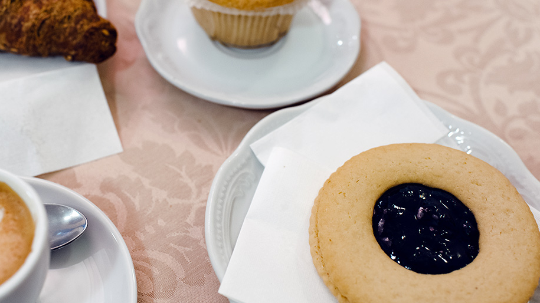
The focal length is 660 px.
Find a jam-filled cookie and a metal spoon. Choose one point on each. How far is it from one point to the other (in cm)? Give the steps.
Jam-filled cookie: at (425, 244), depth: about 29.0 cm
Metal spoon: at (55, 213), depth: about 30.8 cm
Gap in the image plane: about 16.6 cm
Depth gap = 30.8 - 29.0 = 1.8 cm
Total distance = sqrt(gap in the image plane^2 + depth gap^2) = sqrt(16.6^2 + 1.8^2) = 16.7 cm
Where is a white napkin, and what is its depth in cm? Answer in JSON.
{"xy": [4, 100], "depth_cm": 36.1}
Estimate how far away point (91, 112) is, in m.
0.367
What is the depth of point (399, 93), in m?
0.349
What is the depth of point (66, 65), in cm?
38.3
